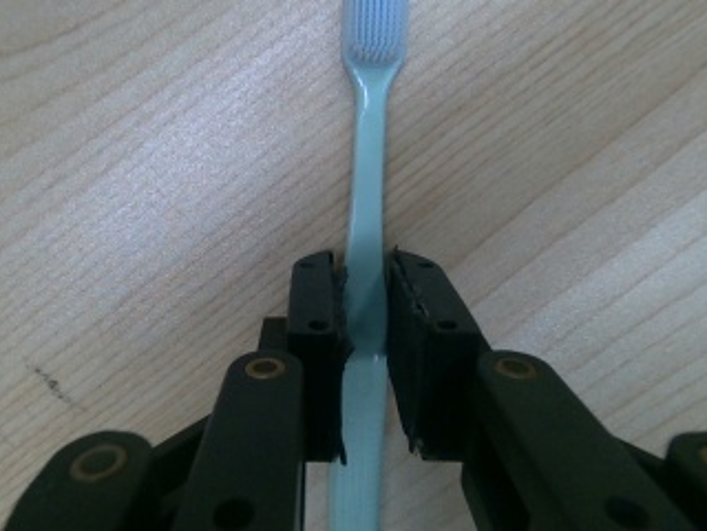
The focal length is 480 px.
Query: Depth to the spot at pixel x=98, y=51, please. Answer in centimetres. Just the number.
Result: 9.5
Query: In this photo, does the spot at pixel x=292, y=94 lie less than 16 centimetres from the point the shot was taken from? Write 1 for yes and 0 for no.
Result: 1
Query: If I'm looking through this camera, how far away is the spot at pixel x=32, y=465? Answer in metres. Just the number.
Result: 0.118
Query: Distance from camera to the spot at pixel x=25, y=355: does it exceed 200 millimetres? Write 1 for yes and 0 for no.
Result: 0
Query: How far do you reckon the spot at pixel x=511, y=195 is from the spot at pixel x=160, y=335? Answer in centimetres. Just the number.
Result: 8.6
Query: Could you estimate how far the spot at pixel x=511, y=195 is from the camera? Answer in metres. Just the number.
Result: 0.107
